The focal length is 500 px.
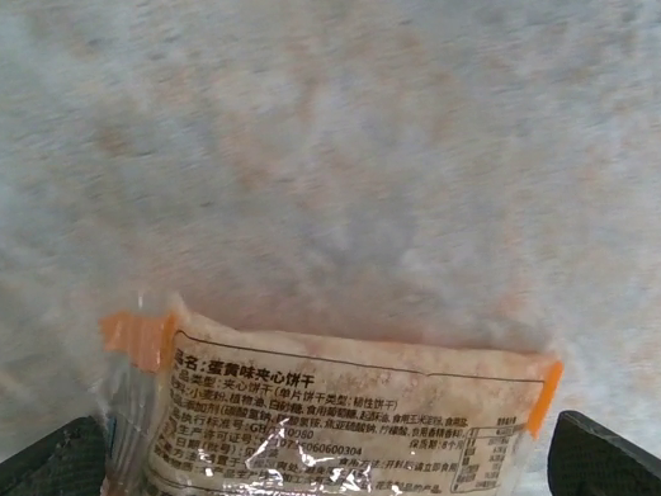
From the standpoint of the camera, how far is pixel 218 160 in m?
0.085

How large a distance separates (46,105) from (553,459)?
0.352 ft

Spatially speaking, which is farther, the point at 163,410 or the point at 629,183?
the point at 629,183

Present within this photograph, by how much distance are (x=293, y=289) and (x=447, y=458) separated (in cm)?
4.6

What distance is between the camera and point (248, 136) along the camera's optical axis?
85mm

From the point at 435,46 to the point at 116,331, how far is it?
0.076m

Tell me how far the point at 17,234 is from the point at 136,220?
0.019 m

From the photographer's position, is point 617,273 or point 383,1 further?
point 617,273

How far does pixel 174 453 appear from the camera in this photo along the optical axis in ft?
0.279

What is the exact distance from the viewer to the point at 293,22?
3.22 inches

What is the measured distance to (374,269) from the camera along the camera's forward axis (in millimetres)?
99

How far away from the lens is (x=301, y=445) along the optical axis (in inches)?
3.56

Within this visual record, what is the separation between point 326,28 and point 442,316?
0.061m

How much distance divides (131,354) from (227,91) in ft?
0.163

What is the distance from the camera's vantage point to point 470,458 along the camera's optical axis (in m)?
0.101

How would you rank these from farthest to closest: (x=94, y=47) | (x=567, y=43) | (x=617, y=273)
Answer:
(x=617, y=273), (x=567, y=43), (x=94, y=47)

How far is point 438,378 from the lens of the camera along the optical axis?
9.7 cm

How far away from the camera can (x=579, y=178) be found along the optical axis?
106 mm

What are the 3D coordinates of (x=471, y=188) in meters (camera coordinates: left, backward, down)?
(-0.028, -0.099, -0.012)

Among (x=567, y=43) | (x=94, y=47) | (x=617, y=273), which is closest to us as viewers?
(x=94, y=47)

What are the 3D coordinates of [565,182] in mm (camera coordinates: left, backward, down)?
(-49, -105, -14)

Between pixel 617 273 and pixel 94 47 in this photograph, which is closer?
pixel 94 47

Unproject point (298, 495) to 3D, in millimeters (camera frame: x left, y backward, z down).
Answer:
(6, -92, 47)
